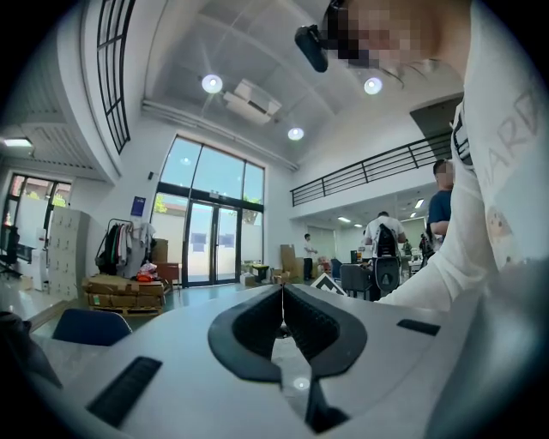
Q: how far away is pixel <343, 178> from the camera in this shot
I need it in m.
A: 4.29 m.
Q: Which has more distance from the camera: pixel <214, 274> or pixel <306, 239>?
A: Pixel <306, 239>.
Q: Camera distance of pixel <301, 187>, in m?
A: 5.60 m.
Q: please estimate depth for pixel <373, 140>
I need it in m.
A: 3.51 m.
Q: What's the range from the camera to pixel <292, 275>, in m?
A: 4.83 m.
Q: What is the distance between the camera and pixel <316, 123>, in m?
A: 4.90 m.
